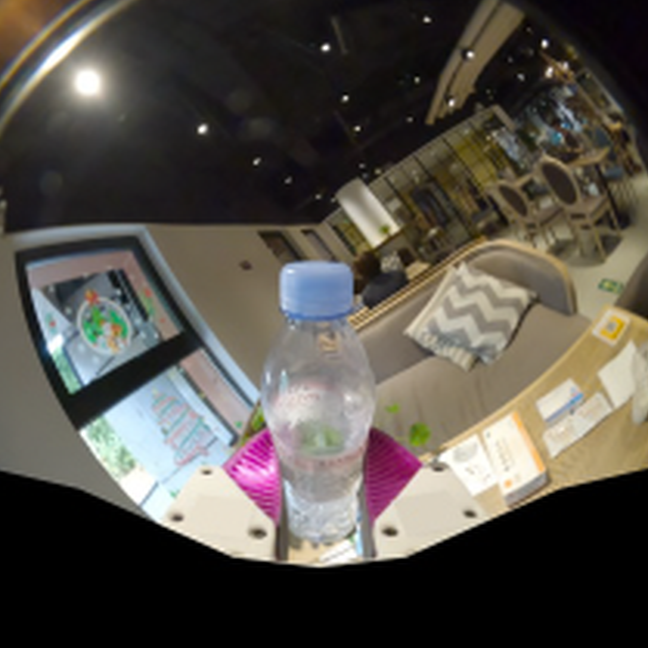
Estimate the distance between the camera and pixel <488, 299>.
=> 1.02 metres
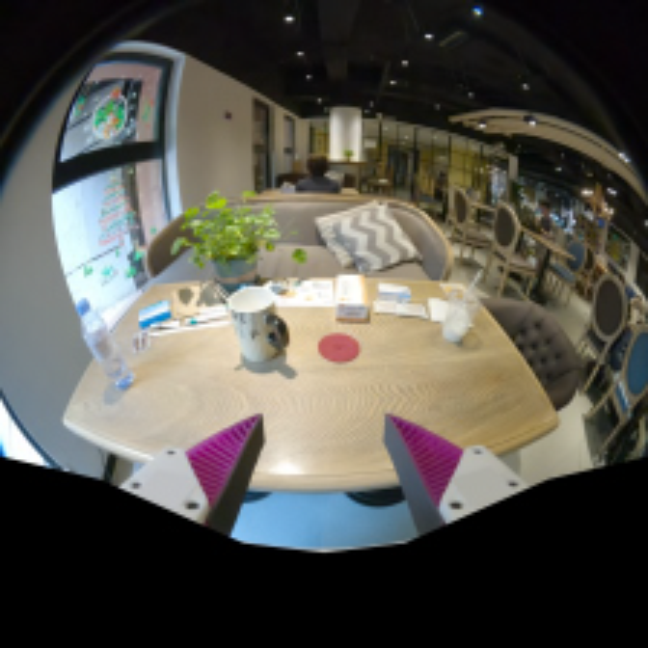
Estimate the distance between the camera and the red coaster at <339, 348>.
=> 0.54 metres
